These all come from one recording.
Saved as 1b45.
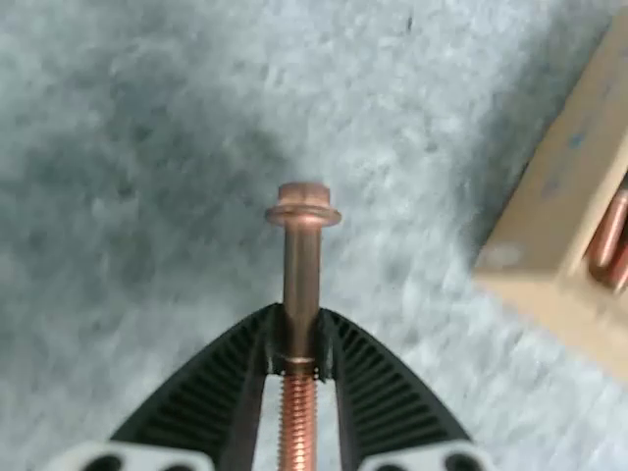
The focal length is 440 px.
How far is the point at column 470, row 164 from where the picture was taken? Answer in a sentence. The depth of the point at column 470, row 164 is 17.7 cm.
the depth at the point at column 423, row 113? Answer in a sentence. Judging by eye, the point at column 423, row 113 is 17.5 cm from the camera.
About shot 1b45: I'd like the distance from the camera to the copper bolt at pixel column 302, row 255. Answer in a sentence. The depth of the copper bolt at pixel column 302, row 255 is 11.5 cm.
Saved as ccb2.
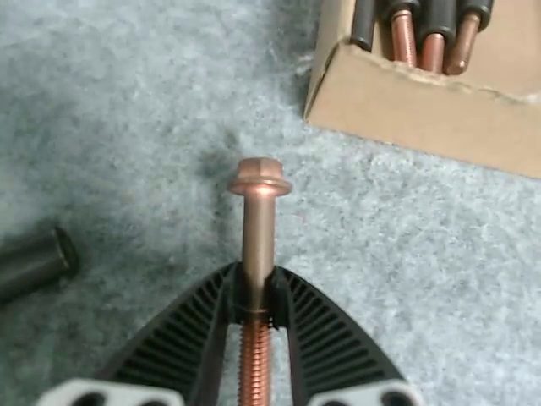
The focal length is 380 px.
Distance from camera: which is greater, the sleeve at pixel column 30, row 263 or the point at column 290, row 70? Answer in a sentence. From the camera's viewpoint, the farther of the sleeve at pixel column 30, row 263 and the point at column 290, row 70 is the point at column 290, row 70.
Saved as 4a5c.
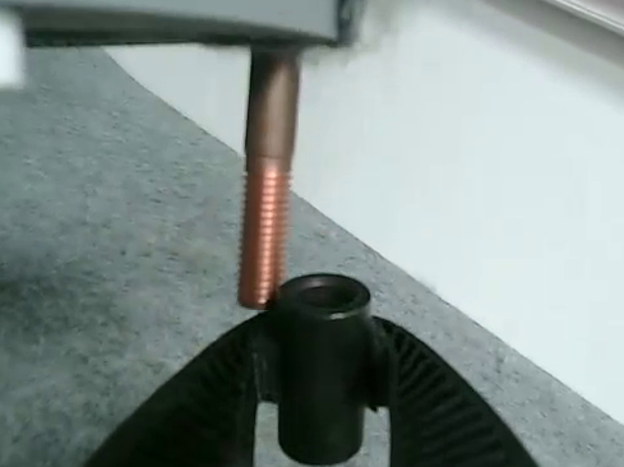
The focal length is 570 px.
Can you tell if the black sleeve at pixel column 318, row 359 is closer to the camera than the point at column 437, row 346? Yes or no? Yes
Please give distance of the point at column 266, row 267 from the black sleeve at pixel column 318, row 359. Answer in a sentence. The direct distance between the point at column 266, row 267 and the black sleeve at pixel column 318, row 359 works out to 2.1 cm.
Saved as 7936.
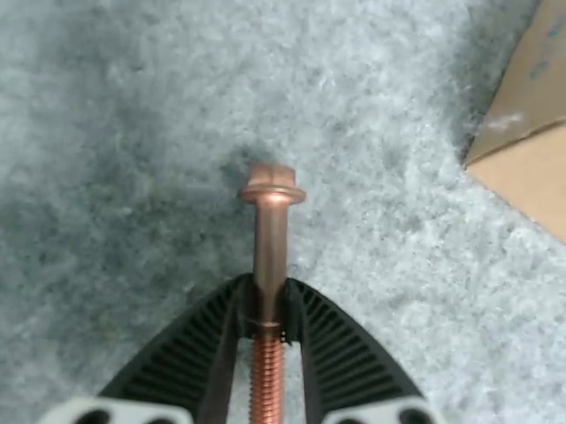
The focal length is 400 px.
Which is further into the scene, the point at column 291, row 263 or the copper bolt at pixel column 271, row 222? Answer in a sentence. Of the point at column 291, row 263 and the copper bolt at pixel column 271, row 222, the one sitting further away is the point at column 291, row 263.
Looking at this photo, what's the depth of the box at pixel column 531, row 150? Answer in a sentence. The box at pixel column 531, row 150 sits 13.3 cm from the camera.
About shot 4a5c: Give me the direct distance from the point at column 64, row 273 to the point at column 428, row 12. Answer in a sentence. The direct distance between the point at column 64, row 273 and the point at column 428, row 12 works out to 32.4 cm.
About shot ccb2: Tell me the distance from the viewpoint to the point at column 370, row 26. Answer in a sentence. Judging by eye, the point at column 370, row 26 is 16.5 cm from the camera.
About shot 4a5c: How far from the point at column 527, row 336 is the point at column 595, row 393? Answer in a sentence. The Euclidean distance from the point at column 595, row 393 to the point at column 527, row 336 measures 6.1 cm.
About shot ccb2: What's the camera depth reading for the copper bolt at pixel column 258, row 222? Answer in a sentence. Looking through the camera, the copper bolt at pixel column 258, row 222 is about 11.5 cm away.
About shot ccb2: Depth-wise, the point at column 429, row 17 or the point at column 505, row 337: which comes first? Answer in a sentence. The point at column 429, row 17 and the point at column 505, row 337 differ in depth, and the closer of them is the point at column 505, row 337.
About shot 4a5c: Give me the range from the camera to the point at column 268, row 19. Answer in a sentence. The range from the camera to the point at column 268, row 19 is 7.9 cm.
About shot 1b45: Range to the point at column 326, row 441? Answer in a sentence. The point at column 326, row 441 has a depth from the camera of 15.1 cm.
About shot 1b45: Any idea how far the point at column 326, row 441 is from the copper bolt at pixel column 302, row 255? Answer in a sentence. A straight line from the point at column 326, row 441 to the copper bolt at pixel column 302, row 255 would be 7.4 cm long.
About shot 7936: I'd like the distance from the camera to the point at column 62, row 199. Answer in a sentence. The image puts the point at column 62, row 199 at a depth of 12.1 cm.
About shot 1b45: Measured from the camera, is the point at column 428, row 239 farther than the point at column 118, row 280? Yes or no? Yes
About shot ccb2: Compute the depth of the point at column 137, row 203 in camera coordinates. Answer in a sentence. Looking through the camera, the point at column 137, row 203 is about 13.8 cm away.
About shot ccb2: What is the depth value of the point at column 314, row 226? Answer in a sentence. The estimated depth of the point at column 314, row 226 from the camera is 14.6 cm.
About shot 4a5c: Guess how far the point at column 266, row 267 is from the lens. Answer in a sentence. Measured from the camera, the point at column 266, row 267 is 10.5 cm away.
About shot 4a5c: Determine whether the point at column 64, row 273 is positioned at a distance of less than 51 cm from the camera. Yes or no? Yes
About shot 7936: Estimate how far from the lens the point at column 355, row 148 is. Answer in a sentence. Measured from the camera, the point at column 355, row 148 is 15.0 cm away.
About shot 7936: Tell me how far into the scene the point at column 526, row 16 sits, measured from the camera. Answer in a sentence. The camera depth at the point at column 526, row 16 is 19.0 cm.
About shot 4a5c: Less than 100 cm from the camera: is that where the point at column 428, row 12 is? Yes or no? Yes
